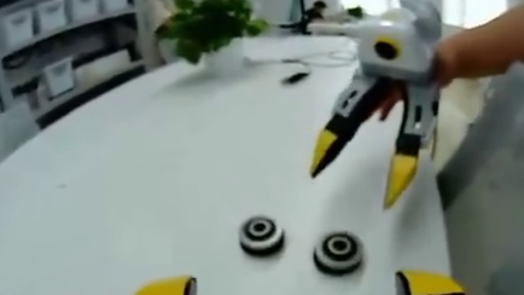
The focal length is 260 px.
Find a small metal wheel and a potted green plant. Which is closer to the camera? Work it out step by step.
Small metal wheel: pixel (261, 237), depth ≈ 22.7 cm
Potted green plant: pixel (205, 28), depth ≈ 69.5 cm
Depths: 22.7 < 69.5
Answer: small metal wheel
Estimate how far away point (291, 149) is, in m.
0.394
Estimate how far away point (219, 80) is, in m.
0.797
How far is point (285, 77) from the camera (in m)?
0.754
